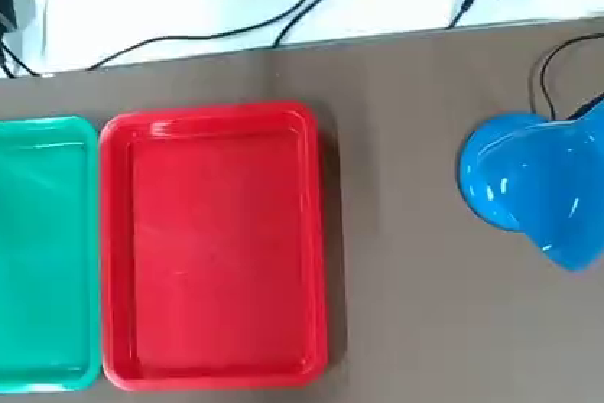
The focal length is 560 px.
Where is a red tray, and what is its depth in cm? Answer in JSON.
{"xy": [211, 227], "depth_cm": 68.0}
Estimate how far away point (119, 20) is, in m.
0.716
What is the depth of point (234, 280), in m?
0.673
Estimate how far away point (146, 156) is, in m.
0.694
